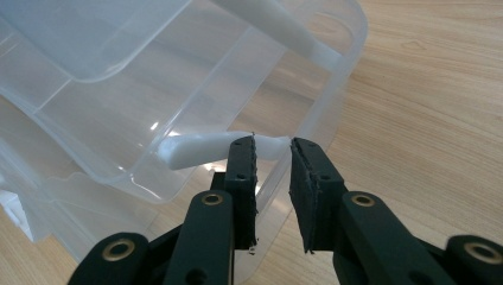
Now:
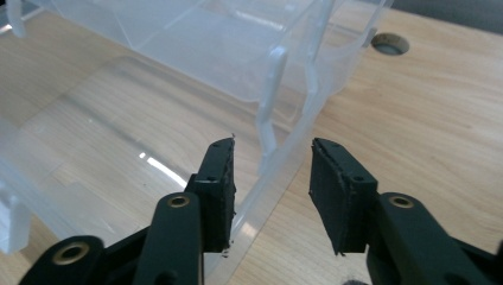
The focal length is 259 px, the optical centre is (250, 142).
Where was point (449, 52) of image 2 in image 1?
out of view
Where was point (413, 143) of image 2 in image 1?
[470, 102]
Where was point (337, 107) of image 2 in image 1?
[369, 68]
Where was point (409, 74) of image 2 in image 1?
[460, 18]
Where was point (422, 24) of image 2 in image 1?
out of view
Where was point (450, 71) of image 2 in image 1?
out of view
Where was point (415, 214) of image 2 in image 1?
on the gripper
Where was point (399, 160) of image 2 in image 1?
[452, 125]
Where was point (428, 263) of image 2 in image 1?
on the gripper
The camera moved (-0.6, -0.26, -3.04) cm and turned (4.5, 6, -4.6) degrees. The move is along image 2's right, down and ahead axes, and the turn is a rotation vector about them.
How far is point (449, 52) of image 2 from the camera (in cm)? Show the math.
Match in image 1: out of view, so can't triangulate
Depth by eye ~ 33.1 cm
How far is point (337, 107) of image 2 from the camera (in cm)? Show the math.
Match in image 1: (369, 68)
Lens distortion: small
Corrected for the turn = (369, 68) rotated by (-4.5, -6, 4.6) degrees = (340, 100)
Shift in y = 100 - 107 = -7 px, too small to triangulate
Depth by eye ~ 29.2 cm
